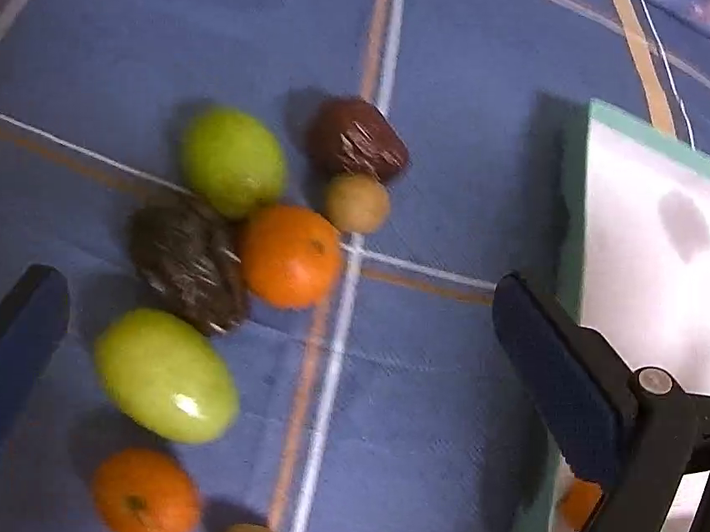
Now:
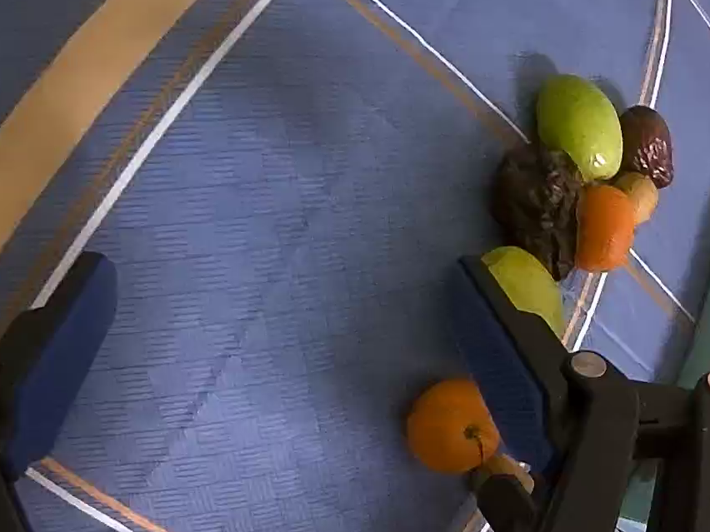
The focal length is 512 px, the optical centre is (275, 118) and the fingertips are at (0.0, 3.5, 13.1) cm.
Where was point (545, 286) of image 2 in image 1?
[173, 350]
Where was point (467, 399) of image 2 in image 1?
[124, 469]
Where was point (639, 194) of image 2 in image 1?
[349, 198]
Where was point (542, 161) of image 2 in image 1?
[150, 218]
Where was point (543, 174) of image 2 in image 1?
[152, 231]
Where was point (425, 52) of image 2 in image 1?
[57, 148]
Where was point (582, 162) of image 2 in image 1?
[220, 197]
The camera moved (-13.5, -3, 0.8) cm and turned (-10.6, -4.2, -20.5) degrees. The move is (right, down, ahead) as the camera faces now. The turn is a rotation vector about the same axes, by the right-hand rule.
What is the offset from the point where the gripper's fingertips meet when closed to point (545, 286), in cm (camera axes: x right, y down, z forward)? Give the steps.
Match in image 1: (173, 350)
Lens distortion: too large to triangulate
Depth by eye ≈ 15.3 cm
Right of the camera ≈ 9.4 cm
Down from the camera ≈ 5.8 cm
Offset = (right, down, depth) − fingertips = (9.4, 5.8, 15.3) − (0.0, 3.5, 13.1) = (9.4, 2.3, 2.2) cm
Between the fingers? no
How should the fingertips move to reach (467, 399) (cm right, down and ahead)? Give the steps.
Match in image 1: (124, 469)
Lens distortion: too large to triangulate
Depth by eye ≈ 14.5 cm
Right of the camera ≈ 6.5 cm
Down from the camera ≈ 9.5 cm
Offset = (right, down, depth) − fingertips = (6.5, 9.5, 14.5) − (0.0, 3.5, 13.1) = (6.5, 6.0, 1.4) cm
Between the fingers? no
